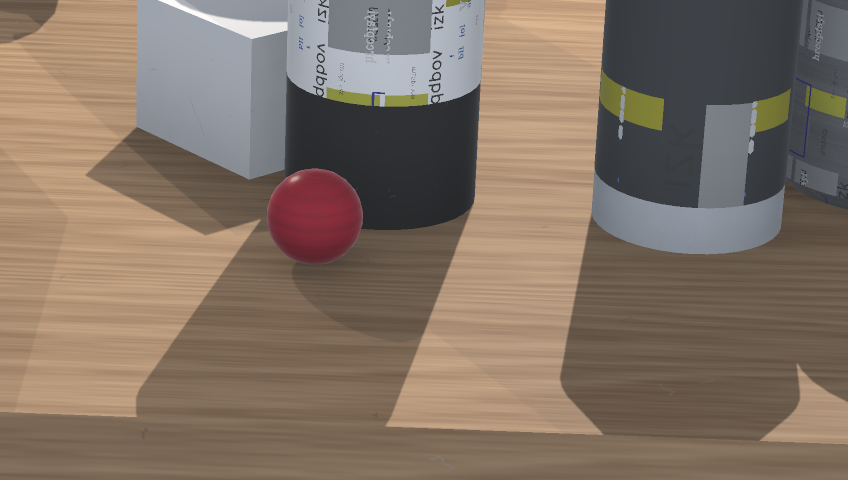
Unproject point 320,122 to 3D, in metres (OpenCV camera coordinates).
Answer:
(-0.031, -0.035, 0.836)

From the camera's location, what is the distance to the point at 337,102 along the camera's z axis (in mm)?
830

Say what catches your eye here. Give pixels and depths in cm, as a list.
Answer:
- block (215,79): 87.8 cm

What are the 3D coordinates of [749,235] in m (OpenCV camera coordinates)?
(0.099, -0.001, 0.839)

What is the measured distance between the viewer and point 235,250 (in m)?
0.823

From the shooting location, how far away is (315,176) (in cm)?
80.5

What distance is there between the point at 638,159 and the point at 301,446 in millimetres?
166

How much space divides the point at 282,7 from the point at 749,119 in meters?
0.162

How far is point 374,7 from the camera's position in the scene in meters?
0.815

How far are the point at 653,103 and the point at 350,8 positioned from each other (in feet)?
0.309

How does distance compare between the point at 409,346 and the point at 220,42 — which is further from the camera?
the point at 220,42

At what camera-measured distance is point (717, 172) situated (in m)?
0.825

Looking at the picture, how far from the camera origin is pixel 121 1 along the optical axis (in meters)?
1.039

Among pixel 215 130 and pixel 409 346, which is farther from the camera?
pixel 215 130

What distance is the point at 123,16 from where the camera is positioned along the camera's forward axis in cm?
102.2

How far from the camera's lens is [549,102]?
95.5 cm

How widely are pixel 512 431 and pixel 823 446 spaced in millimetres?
81

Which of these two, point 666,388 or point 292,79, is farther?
point 292,79
